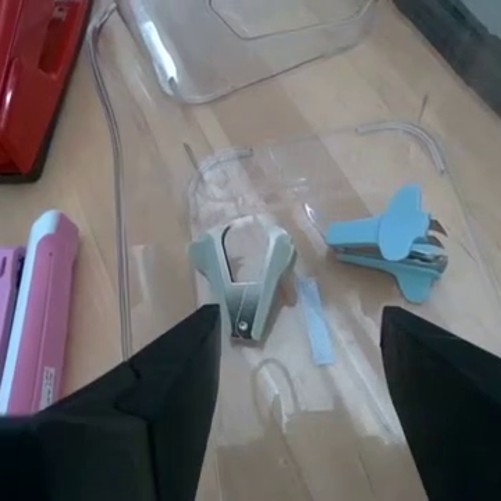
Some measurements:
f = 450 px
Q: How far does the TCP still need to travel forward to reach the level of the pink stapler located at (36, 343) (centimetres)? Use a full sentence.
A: The approach depth from the fingertips to the pink stapler located at (36, 343) is about 7.7 centimetres.
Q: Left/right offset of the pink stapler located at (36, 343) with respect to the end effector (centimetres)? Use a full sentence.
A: The lateral shift required before the jaws line up with the pink stapler located at (36, 343) is 11.2 centimetres left.
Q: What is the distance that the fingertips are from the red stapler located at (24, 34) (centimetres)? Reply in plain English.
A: Distance from the fingertips to the red stapler located at (24, 34): 25.5 centimetres.
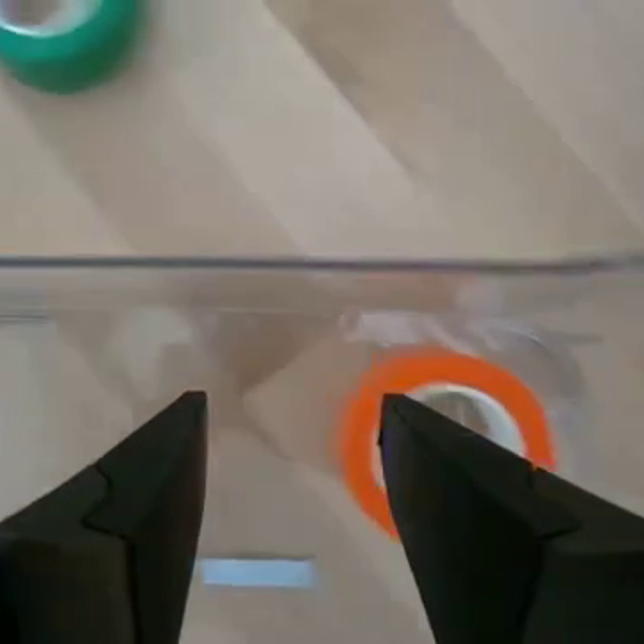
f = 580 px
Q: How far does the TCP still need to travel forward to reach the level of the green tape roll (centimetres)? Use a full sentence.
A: The approach depth from the fingertips to the green tape roll is about 11.5 centimetres.
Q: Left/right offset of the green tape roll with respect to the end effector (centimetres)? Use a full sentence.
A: The lateral shift required before the jaws line up with the green tape roll is 7.2 centimetres left.
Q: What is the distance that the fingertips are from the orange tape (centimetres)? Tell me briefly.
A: Distance from the fingertips to the orange tape: 9.1 centimetres.
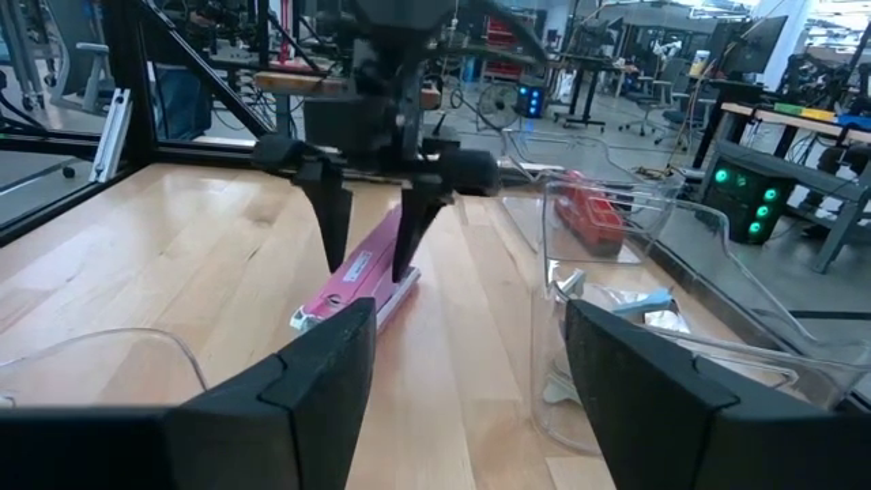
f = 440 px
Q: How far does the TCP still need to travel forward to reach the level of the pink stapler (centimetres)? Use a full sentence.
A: The approach depth from the fingertips to the pink stapler is about 20.1 centimetres.
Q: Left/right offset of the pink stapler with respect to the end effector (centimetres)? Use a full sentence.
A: The lateral shift required before the jaws line up with the pink stapler is 6.5 centimetres left.
